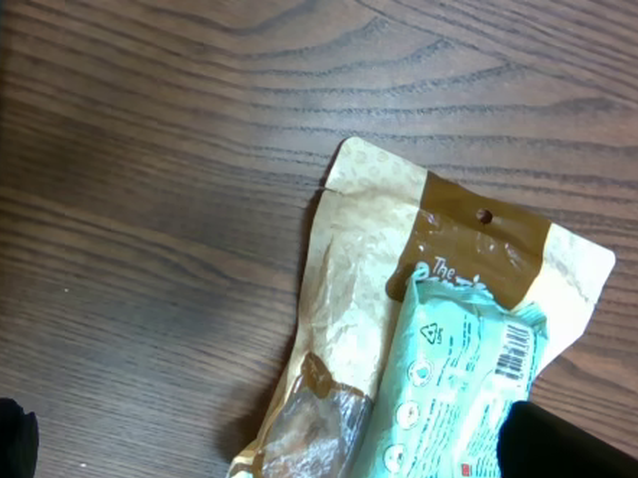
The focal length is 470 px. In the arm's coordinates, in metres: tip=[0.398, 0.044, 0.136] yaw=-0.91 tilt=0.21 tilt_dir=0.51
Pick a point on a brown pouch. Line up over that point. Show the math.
Brown pouch: pixel (404, 226)
Spot straight below the gripper: (241, 257)
Gap right in the picture ≈ 0.074 m
Gap up in the picture ≈ 0.020 m
Picture right, in the arm's axes = (cos(yaw), sin(yaw)) = (cos(-0.91), sin(-0.91)) = (0.614, -0.790)
Picture up, in the arm's axes = (-sin(yaw), cos(yaw)) = (0.790, 0.614)
Move = gap right × picture right + gap up × picture up = 0.074 × (0.614, -0.790) + 0.020 × (0.790, 0.614) = (0.061, -0.046) m
Target = tip + move = (0.398, 0.044) + (0.061, -0.046) = (0.459, -0.002) m
Distance to move = √(0.061² + (-0.046)²) = 0.076 m
Lined up before the move (within 0.02 m)? 0.076 ≥ 0.02, so no
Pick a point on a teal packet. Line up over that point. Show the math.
Teal packet: pixel (466, 345)
Spot straight below the gripper: (241, 257)
Gap right in the picture ≈ 0.098 m
Gap up in the picture ≈ -0.029 m
Picture right, in the arm's axes = (cos(yaw), sin(yaw)) = (cos(-0.91), sin(-0.91)) = (0.614, -0.790)
Picture up, in the arm's axes = (-sin(yaw), cos(yaw)) = (0.790, 0.614)
Move = gap right × picture right + gap up × picture up = 0.098 × (0.614, -0.790) + (-0.029) × (0.790, 0.614) = (0.037, -0.095) m
Target = tip + move = (0.398, 0.044) + (0.037, -0.095) = (0.435, -0.051) m
Distance to move = √(0.037² + (-0.095)²) = 0.102 m
Lined up before the move (within 0.02 m)? 0.102 ≥ 0.02, so no
